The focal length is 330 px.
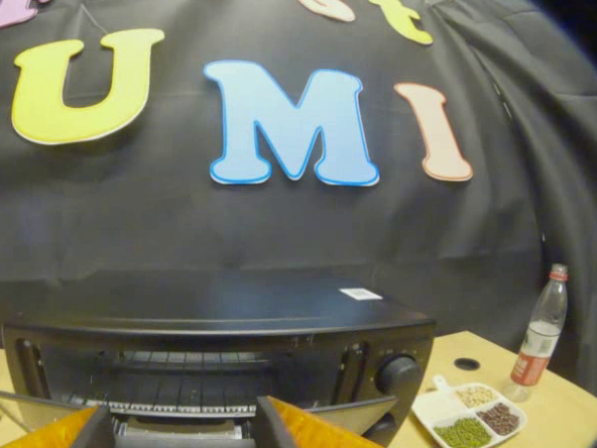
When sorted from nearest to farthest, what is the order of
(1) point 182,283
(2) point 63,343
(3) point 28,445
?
(3) point 28,445
(2) point 63,343
(1) point 182,283

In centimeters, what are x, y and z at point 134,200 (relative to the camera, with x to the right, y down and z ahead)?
(-28.7, -5.4, 51.9)

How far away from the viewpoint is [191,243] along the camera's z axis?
549mm

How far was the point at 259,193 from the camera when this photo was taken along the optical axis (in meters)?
0.604

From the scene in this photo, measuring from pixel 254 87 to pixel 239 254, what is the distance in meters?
0.399

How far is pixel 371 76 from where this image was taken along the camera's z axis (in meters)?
0.763

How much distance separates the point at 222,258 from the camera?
567 mm

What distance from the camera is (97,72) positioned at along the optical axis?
512mm

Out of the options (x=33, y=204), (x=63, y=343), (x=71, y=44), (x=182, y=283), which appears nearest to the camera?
(x=63, y=343)

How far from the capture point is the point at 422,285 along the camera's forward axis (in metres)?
0.717

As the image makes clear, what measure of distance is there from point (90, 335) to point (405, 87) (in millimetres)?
936

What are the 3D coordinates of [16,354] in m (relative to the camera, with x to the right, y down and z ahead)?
(-0.210, 0.116, 0.158)

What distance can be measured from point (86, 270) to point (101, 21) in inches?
26.80

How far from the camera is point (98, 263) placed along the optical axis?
0.483 m

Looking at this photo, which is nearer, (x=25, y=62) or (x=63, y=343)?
(x=63, y=343)

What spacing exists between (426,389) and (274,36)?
34.42 inches

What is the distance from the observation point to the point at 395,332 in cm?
24.3

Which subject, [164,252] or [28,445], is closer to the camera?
[28,445]

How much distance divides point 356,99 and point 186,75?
391 mm

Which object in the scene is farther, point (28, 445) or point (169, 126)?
point (169, 126)

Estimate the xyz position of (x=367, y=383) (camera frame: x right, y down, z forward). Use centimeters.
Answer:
(7.0, 14.4, 23.9)

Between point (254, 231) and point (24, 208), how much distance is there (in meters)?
0.441

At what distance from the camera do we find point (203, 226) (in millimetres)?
560
